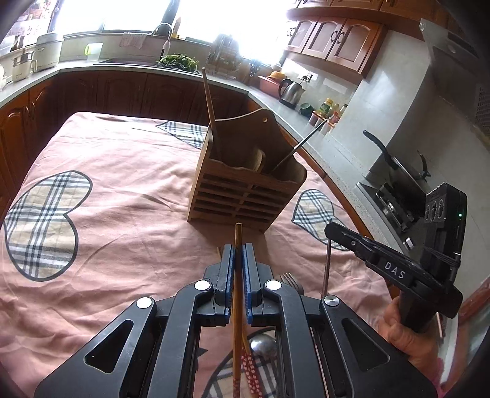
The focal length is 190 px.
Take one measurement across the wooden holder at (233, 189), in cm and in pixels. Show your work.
Real span ≈ 18.0 cm
Edge pixels: (242, 224), (258, 109)
Span in pixels = √((258 - 242)² + (224 - 109)²) = 116 px
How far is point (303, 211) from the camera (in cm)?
43.0
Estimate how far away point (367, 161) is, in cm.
74.2
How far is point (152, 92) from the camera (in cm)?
101.4
